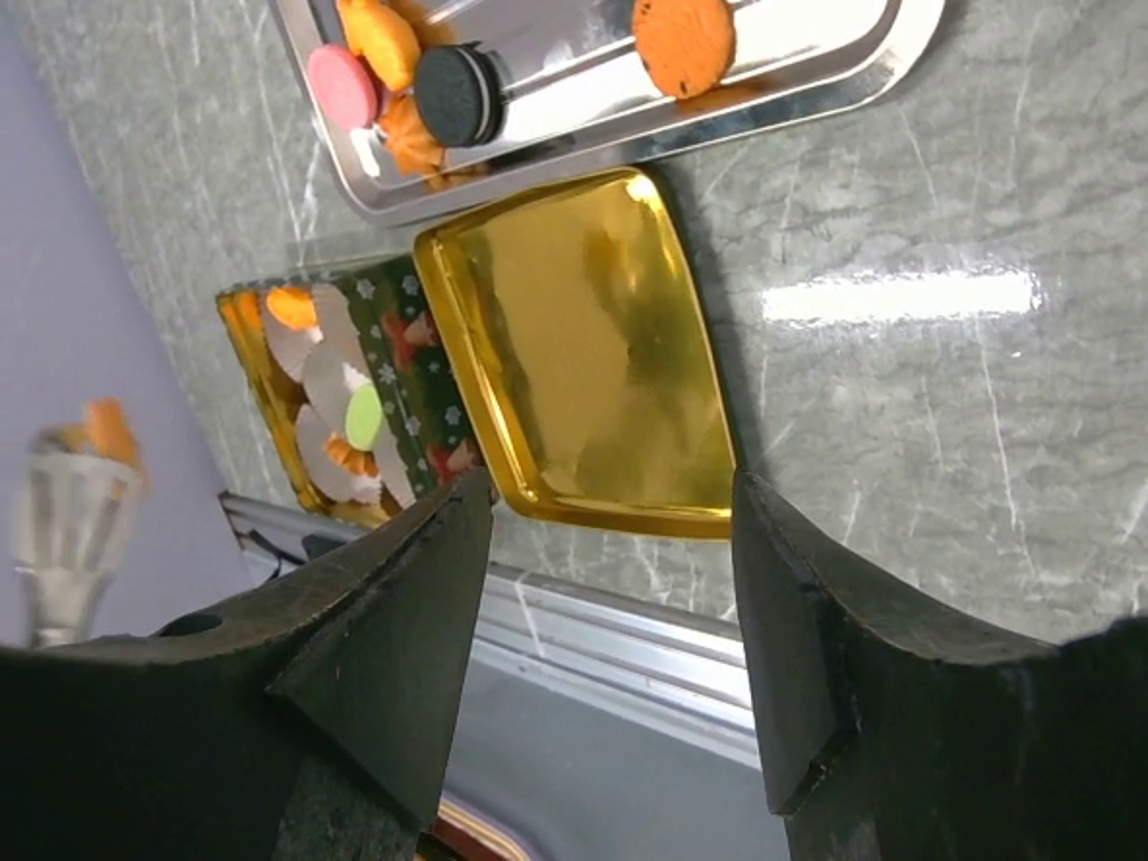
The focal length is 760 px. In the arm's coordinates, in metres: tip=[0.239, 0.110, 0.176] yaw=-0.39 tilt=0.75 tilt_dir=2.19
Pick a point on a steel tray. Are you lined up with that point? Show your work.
Steel tray: at (837, 8)
Spot straight below the gripper: (922, 265)
Gap right in the image ≈ -0.041 m
Gap up in the image ≈ 0.079 m
Image right, in the arm's axes = (cos(yaw), sin(yaw)) = (cos(-0.39), sin(-0.39)) = (0.925, -0.380)
Image up, in the arm's axes = (-sin(yaw), cos(yaw)) = (0.380, 0.925)
Move = gap right · image right + gap up · image up = -0.041 · (0.925, -0.380) + 0.079 · (0.380, 0.925) = (-0.008, 0.089) m
Goal = tip + move = (0.239, 0.110) + (-0.008, 0.089) = (0.231, 0.199) m
Distance to move = √((-0.008)² + 0.089²) = 0.089 m
Lined up (within 0.02 m)? 0.089 ≥ 0.02, so no
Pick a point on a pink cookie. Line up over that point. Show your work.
Pink cookie: at (341, 86)
Spot straight below the gripper: (922, 265)
Gap right in the image ≈ -0.309 m
Gap up in the image ≈ 0.039 m
Image right, in the arm's axes = (cos(yaw), sin(yaw)) = (cos(-0.39), sin(-0.39)) = (0.925, -0.380)
Image up, in the arm's axes = (-sin(yaw), cos(yaw)) = (0.380, 0.925)
Move = gap right · image right + gap up · image up = -0.309 · (0.925, -0.380) + 0.039 · (0.380, 0.925) = (-0.271, 0.153) m
Goal = tip + move = (0.239, 0.110) + (-0.271, 0.153) = (-0.032, 0.263) m
Distance to move = √((-0.271)² + 0.153²) = 0.311 m
Lined up to begin with (within 0.02 m)? 0.311 ≥ 0.02, so no
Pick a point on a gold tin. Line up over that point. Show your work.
Gold tin: at (562, 295)
Spot straight below the gripper: (922, 265)
Gap right in the image ≈ -0.171 m
Gap up in the image ≈ -0.051 m
Image right, in the arm's axes = (cos(yaw), sin(yaw)) = (cos(-0.39), sin(-0.39)) = (0.925, -0.380)
Image up, in the arm's axes = (-sin(yaw), cos(yaw)) = (0.380, 0.925)
Move = gap right · image right + gap up · image up = -0.171 · (0.925, -0.380) + (-0.051) · (0.380, 0.925) = (-0.178, 0.018) m
Goal = tip + move = (0.239, 0.110) + (-0.178, 0.018) = (0.061, 0.128) m
Distance to move = √((-0.178)² + 0.018²) = 0.179 m
Lined up to begin with (within 0.02 m)? 0.179 ≥ 0.02, so no
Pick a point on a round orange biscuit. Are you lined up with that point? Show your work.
Round orange biscuit: at (682, 14)
Spot straight below the gripper: (922, 265)
Gap right in the image ≈ -0.097 m
Gap up in the image ≈ 0.077 m
Image right, in the arm's axes = (cos(yaw), sin(yaw)) = (cos(-0.39), sin(-0.39)) = (0.925, -0.380)
Image up, in the arm's axes = (-sin(yaw), cos(yaw)) = (0.380, 0.925)
Move = gap right · image right + gap up · image up = -0.097 · (0.925, -0.380) + 0.077 · (0.380, 0.925) = (-0.060, 0.108) m
Goal = tip + move = (0.239, 0.110) + (-0.060, 0.108) = (0.179, 0.218) m
Distance to move = √((-0.060)² + 0.108²) = 0.124 m
Lined up (within 0.02 m)? 0.124 ≥ 0.02, so no
